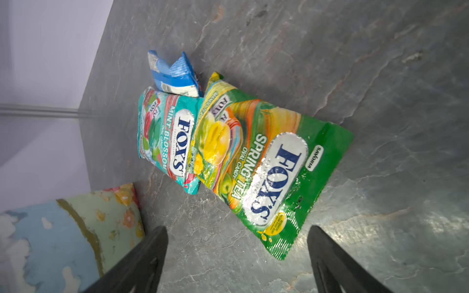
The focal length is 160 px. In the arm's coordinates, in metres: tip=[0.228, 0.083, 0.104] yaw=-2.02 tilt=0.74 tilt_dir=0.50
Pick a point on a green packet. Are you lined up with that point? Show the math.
Green packet: at (266, 177)
Spot straight below the gripper: (285, 195)
Error right in the image ≈ -0.016 m
Error up in the image ≈ 0.015 m
Image right, in the arm's axes = (cos(yaw), sin(yaw)) = (cos(-2.02), sin(-2.02)) = (-0.434, -0.901)
Image up, in the arm's axes = (-sin(yaw), cos(yaw)) = (0.901, -0.434)
Move = error right × image right + error up × image up = -0.016 × (-0.434, -0.901) + 0.015 × (0.901, -0.434) = (0.020, 0.008) m
Goal = tip + move = (0.228, 0.083) + (0.020, 0.008) = (0.248, 0.091) m
Length of the move = √(0.020² + 0.008²) = 0.022 m
Lined up (within 0.02 m)? 0.022 ≥ 0.02, so no
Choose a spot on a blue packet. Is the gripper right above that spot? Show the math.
Blue packet: at (175, 74)
Spot straight below the gripper: (285, 195)
Error right in the image ≈ -0.145 m
Error up in the image ≈ 0.129 m
Image right, in the arm's axes = (cos(yaw), sin(yaw)) = (cos(-2.02), sin(-2.02)) = (-0.434, -0.901)
Image up, in the arm's axes = (-sin(yaw), cos(yaw)) = (0.901, -0.434)
Move = error right × image right + error up × image up = -0.145 × (-0.434, -0.901) + 0.129 × (0.901, -0.434) = (0.179, 0.075) m
Goal = tip + move = (0.228, 0.083) + (0.179, 0.075) = (0.407, 0.158) m
Length of the move = √(0.179² + 0.075²) = 0.194 m
Lined up (within 0.02 m)? 0.194 ≥ 0.02, so no
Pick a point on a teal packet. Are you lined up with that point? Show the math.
Teal packet: at (167, 136)
Spot straight below the gripper: (285, 195)
Error right in the image ≈ -0.180 m
Error up in the image ≈ 0.050 m
Image right, in the arm's axes = (cos(yaw), sin(yaw)) = (cos(-2.02), sin(-2.02)) = (-0.434, -0.901)
Image up, in the arm's axes = (-sin(yaw), cos(yaw)) = (0.901, -0.434)
Move = error right × image right + error up × image up = -0.180 × (-0.434, -0.901) + 0.050 × (0.901, -0.434) = (0.123, 0.140) m
Goal = tip + move = (0.228, 0.083) + (0.123, 0.140) = (0.351, 0.223) m
Length of the move = √(0.123² + 0.140²) = 0.186 m
Lined up (within 0.02 m)? 0.186 ≥ 0.02, so no
